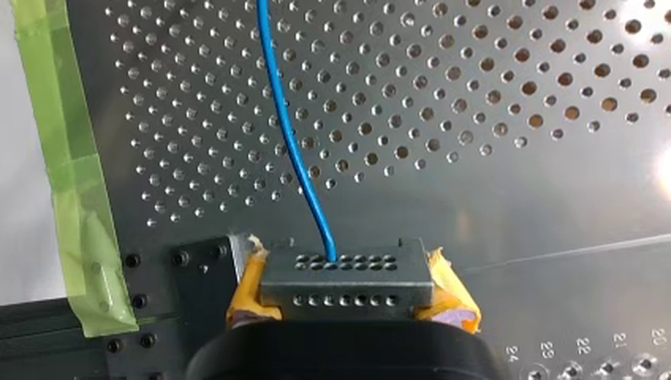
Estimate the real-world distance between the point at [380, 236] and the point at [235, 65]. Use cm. around 15.4 cm
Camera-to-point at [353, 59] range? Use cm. around 30.8 cm
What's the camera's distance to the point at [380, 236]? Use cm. around 30.9 cm
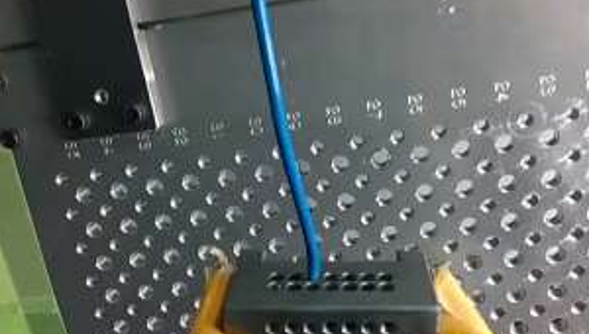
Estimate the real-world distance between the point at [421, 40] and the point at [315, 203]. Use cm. around 9.6 cm
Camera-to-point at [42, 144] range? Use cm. around 32.1 cm
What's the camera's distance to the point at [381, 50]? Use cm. around 28.1 cm
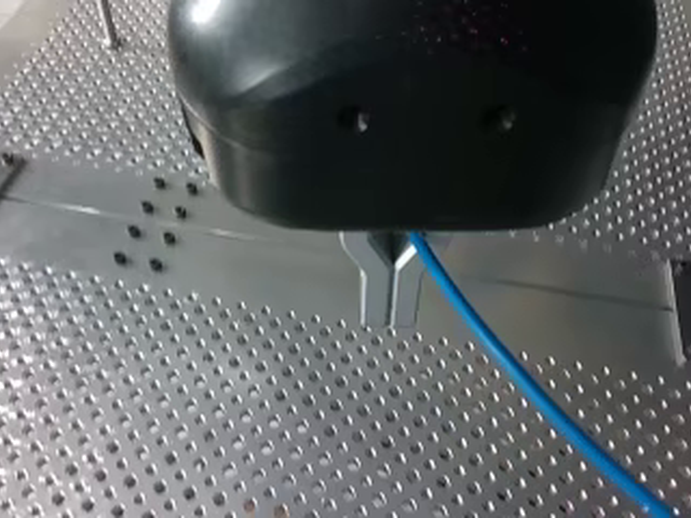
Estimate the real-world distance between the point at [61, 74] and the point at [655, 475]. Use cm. around 65.3 cm
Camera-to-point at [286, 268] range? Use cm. around 53.8 cm
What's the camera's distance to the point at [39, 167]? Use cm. around 60.0 cm
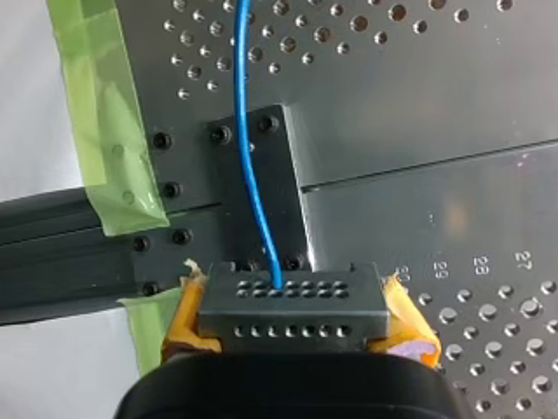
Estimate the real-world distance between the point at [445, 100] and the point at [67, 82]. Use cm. around 23.6 cm
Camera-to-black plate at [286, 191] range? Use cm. around 29.8 cm
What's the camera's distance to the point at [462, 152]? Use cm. around 27.0 cm
